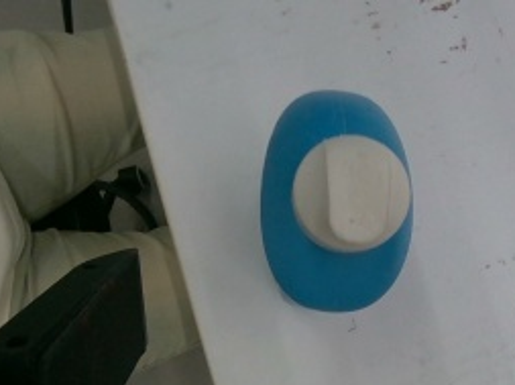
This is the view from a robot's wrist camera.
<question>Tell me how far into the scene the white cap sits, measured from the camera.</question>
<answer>0.114 m</answer>
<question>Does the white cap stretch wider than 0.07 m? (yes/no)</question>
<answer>No</answer>
